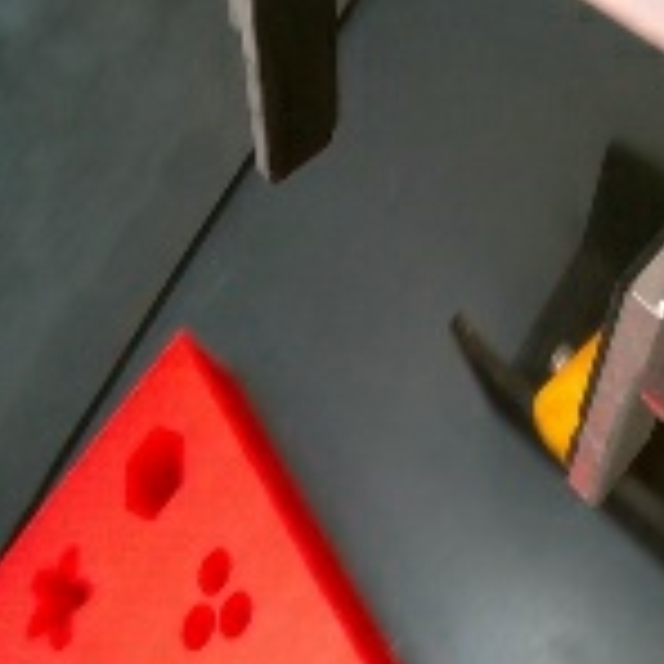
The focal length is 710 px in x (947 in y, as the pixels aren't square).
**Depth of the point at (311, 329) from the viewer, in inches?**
It's 16.0 in away.

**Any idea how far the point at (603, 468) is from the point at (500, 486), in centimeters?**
~21.7 cm

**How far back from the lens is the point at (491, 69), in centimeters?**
Estimated at 40.7 cm.

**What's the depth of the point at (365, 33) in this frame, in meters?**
0.458 m.

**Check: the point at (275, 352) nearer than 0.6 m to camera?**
Yes

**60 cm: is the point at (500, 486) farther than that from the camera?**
No

